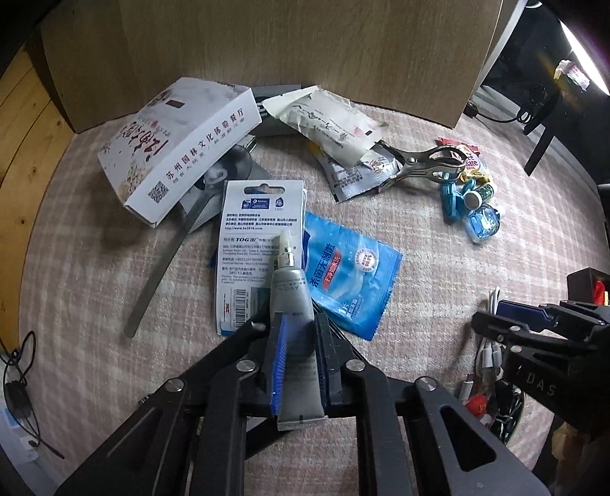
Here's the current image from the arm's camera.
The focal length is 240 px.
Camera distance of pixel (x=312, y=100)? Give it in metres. 0.167 metres
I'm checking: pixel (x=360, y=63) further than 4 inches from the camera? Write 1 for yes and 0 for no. 1
